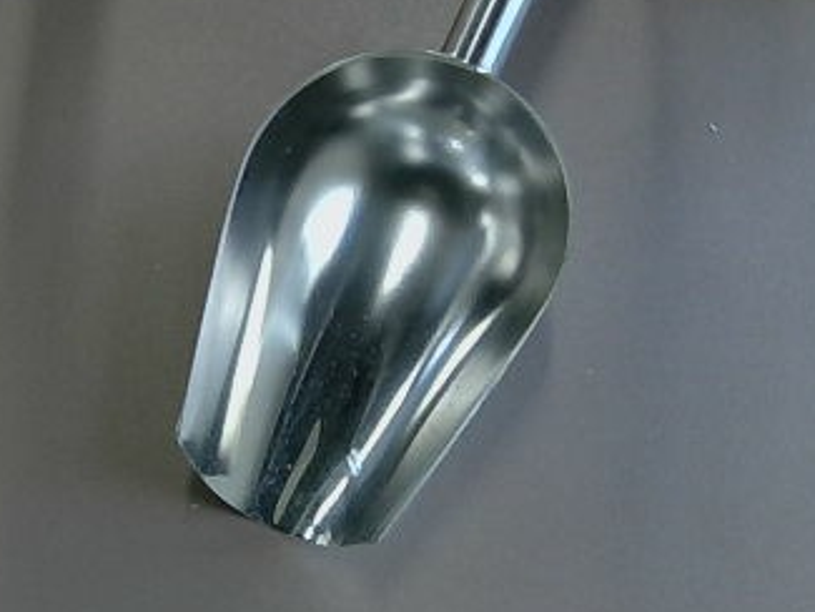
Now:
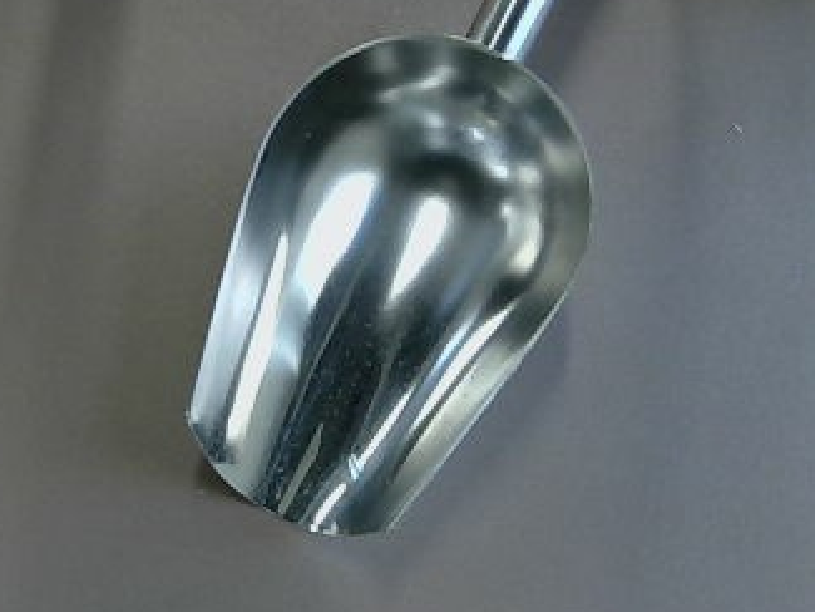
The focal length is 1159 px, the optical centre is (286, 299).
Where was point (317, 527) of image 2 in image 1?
[310, 537]
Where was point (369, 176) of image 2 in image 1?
[350, 189]
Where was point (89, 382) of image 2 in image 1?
[79, 400]
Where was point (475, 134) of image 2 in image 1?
[453, 144]
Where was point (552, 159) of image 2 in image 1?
[530, 169]
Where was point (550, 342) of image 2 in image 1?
[533, 347]
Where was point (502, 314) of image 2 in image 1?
[486, 323]
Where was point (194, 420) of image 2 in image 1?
[184, 436]
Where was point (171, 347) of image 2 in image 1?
[160, 362]
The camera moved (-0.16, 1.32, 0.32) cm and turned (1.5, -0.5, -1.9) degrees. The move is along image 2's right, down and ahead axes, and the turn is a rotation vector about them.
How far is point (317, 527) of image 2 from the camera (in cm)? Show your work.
In image 1: (310, 537)
Lens distortion: small
Corrected for the turn = (310, 537) rotated by (-1.5, 0.5, 1.9) degrees = (312, 570)
Disparity in y = 570 - 527 = 43 px
Pixels from centre = 570 - 299 = 271 px
Depth = (focal length × move down - pixels from centre × move ahead) / disparity = (1159 × 1.32 - 271 × 0.32) / 43 = (1529.88 - 86.72) / 43 = 1443.16 / 43 = 33.6 cm
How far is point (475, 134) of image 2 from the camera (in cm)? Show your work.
In image 1: (453, 144)
Lens distortion: small
Corrected for the turn = (453, 144) rotated by (-1.5, 0.5, 1.9) degrees = (467, 180)
Disparity in y = 180 - 134 = 46 px
Pixels from centre = 180 - 299 = -119 px
Depth = (focal length × move down - pixels from centre × move ahead) / disparity = (1159 × 1.32 - (-119) × 0.32) / 46 = (1529.88 - (-38.08)) / 46 = 1567.96 / 46 = 34.1 cm
